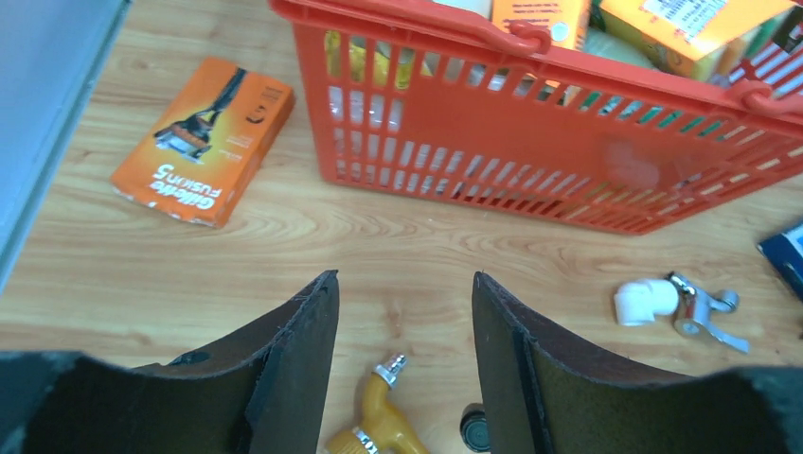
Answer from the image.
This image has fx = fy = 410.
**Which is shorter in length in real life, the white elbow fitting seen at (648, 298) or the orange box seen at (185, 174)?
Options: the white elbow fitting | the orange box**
the white elbow fitting

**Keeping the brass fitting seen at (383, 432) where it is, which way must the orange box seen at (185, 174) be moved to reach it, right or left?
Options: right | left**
right

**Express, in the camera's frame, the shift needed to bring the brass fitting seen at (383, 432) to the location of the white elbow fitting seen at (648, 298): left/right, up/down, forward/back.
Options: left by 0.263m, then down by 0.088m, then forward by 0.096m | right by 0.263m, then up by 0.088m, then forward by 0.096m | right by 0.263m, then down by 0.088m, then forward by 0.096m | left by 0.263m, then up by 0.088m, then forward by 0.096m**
right by 0.263m, then up by 0.088m, then forward by 0.096m

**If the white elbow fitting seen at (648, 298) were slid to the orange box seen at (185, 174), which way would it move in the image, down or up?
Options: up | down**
up

